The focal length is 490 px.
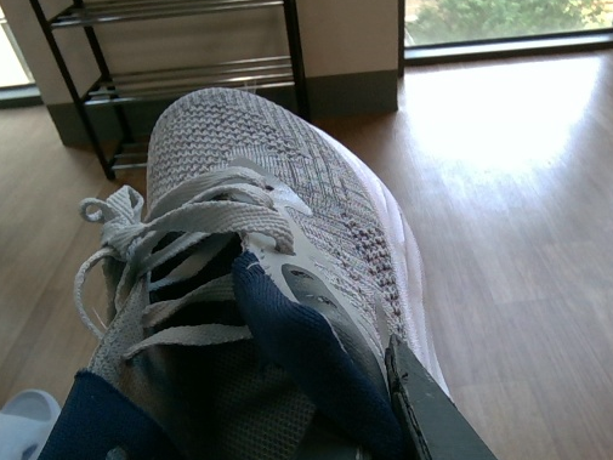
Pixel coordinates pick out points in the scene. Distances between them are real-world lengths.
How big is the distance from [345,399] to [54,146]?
4.864ft

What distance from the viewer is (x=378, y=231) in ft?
0.514

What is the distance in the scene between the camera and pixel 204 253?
121 mm

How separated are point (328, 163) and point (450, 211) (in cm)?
80.2

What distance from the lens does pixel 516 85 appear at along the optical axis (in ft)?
4.460

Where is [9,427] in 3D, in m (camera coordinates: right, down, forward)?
(-0.374, 0.250, 0.622)

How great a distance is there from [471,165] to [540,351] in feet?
1.666

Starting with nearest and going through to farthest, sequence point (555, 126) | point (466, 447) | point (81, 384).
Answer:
1. point (466, 447)
2. point (81, 384)
3. point (555, 126)

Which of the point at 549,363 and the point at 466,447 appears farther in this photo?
the point at 549,363

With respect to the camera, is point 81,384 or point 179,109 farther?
point 179,109

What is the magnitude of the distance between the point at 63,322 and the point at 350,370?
2.808 ft

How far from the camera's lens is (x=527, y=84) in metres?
1.360

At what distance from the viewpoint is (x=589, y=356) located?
2.101 feet

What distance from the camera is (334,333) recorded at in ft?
0.255

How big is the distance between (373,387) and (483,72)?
1.559 metres

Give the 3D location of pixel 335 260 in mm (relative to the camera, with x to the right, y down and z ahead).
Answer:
(8, 8, 131)

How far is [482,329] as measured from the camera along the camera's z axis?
0.697 meters

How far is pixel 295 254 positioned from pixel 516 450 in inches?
22.60

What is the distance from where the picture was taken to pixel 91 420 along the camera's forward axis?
103 millimetres

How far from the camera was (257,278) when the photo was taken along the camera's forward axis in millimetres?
86

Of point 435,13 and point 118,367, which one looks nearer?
point 118,367

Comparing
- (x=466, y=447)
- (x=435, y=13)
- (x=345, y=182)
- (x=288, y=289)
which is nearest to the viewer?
(x=466, y=447)

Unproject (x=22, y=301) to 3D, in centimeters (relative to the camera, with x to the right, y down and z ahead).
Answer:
(-49.5, 12.6, 86.9)
